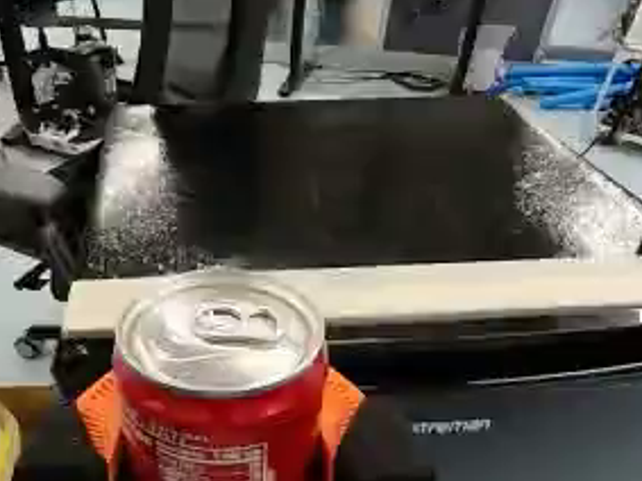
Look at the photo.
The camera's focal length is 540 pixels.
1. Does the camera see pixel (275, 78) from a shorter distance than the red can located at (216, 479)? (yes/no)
No.
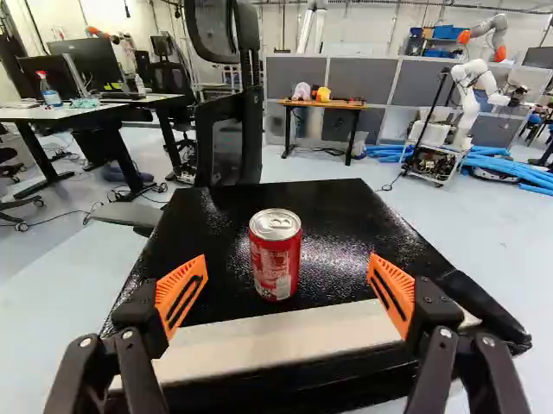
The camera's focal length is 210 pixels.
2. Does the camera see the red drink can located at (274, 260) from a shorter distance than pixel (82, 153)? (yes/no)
Yes.
